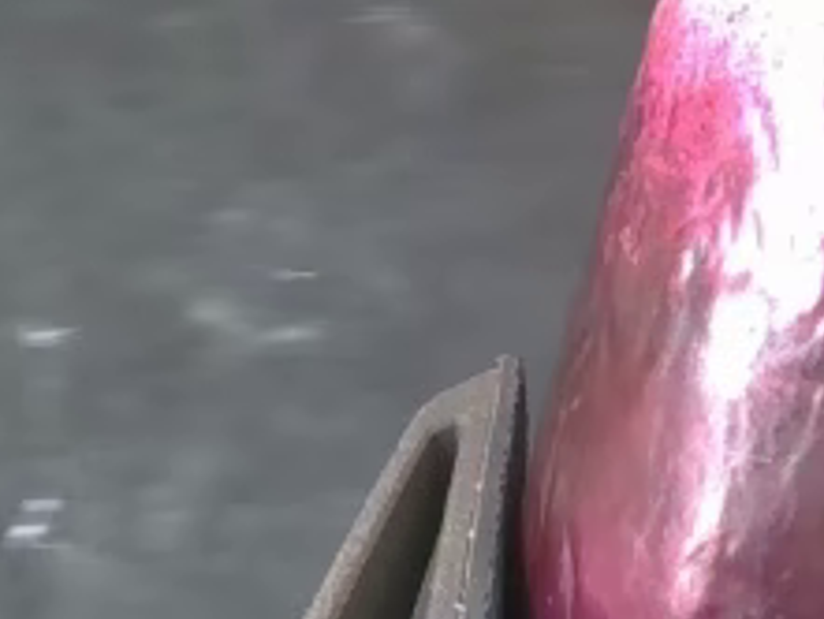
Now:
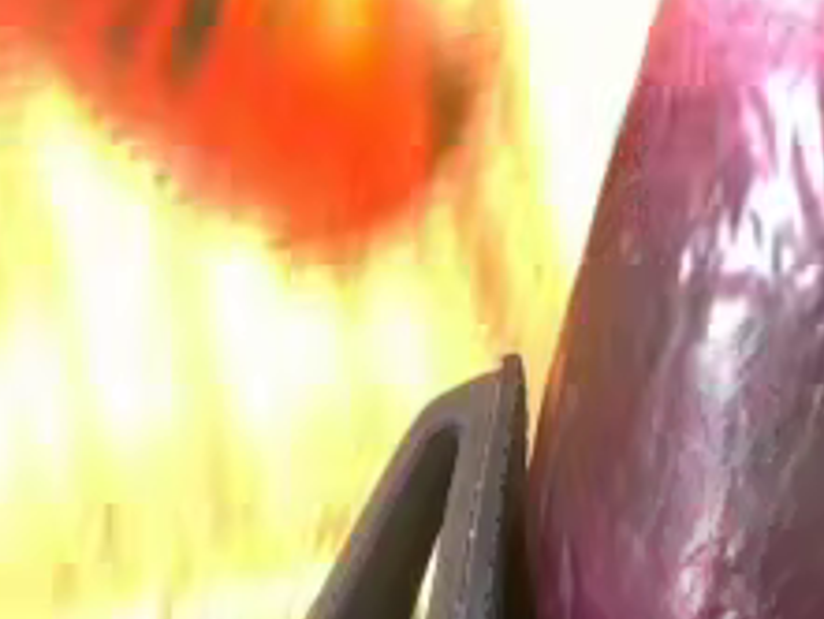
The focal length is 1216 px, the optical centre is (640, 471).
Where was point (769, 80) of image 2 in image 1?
moved
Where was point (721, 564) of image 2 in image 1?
moved
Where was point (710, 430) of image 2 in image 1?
moved
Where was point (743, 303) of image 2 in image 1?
moved
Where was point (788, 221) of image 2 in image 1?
moved
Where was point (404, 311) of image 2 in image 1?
out of view
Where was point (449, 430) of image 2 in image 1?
on the gripper
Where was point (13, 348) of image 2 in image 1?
out of view
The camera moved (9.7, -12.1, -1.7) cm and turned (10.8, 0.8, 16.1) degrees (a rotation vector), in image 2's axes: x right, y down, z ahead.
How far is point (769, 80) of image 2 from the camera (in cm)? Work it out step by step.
In image 1: it moved, so can't triangulate
Depth ≈ 9.8 cm
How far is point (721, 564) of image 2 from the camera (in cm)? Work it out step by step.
In image 1: it moved, so can't triangulate
Depth ≈ 10.0 cm
